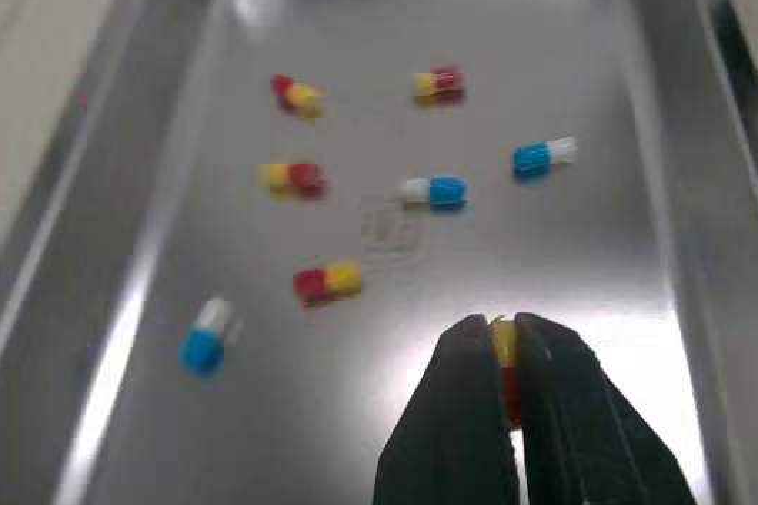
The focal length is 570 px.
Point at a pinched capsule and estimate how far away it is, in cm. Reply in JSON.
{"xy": [333, 281], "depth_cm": 16.1}
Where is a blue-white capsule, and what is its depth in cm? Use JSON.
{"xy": [441, 191], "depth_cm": 17.3}
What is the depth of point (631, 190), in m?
0.17
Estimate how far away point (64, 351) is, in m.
0.15
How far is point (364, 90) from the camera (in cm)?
20.2
